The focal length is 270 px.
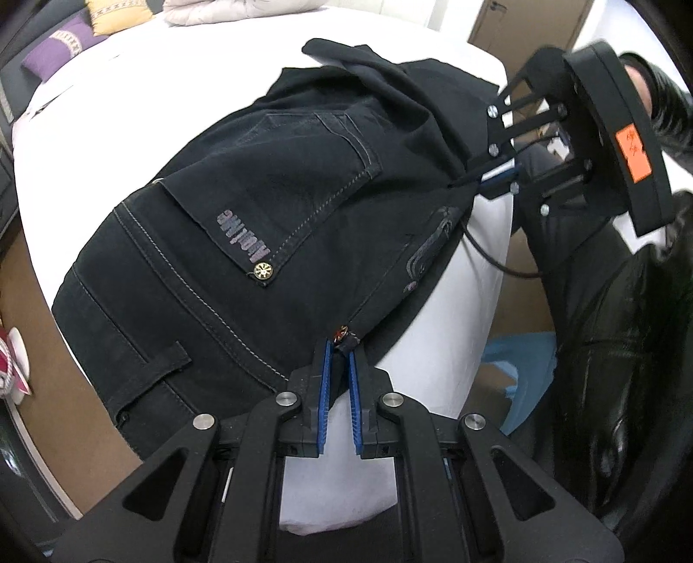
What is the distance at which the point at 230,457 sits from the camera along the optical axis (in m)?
0.061

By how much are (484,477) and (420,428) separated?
2.4 cm

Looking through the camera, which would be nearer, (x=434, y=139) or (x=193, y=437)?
(x=193, y=437)

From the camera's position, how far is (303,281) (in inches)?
5.86

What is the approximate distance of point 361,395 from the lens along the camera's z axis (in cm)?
8.2

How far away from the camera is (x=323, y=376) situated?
0.094m

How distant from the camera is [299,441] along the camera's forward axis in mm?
64

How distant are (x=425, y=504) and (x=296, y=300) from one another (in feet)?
0.386

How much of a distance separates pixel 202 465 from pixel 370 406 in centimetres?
5.3

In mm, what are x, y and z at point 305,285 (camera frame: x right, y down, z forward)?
(-19, 0, 148)

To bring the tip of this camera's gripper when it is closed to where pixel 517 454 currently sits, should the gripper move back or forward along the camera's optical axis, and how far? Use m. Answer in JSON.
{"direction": "back", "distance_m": 0.083}

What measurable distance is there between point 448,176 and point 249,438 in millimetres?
231

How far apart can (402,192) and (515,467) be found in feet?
0.612

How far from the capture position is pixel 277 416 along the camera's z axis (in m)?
0.069

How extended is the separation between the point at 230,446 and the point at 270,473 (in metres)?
0.020

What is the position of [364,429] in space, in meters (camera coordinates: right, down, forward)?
(0.007, 0.042, 0.069)

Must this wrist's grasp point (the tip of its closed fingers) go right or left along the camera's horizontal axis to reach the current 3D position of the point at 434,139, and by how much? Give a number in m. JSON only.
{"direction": "right", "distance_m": 0.081}

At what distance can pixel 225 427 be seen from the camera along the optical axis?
6.8 cm

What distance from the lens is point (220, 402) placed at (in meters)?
0.110

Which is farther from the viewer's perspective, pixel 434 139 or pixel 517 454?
pixel 434 139

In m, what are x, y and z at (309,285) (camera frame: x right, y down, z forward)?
(-0.016, 0.000, 0.148)

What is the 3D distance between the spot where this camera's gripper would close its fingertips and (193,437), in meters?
0.084

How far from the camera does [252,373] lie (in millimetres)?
121
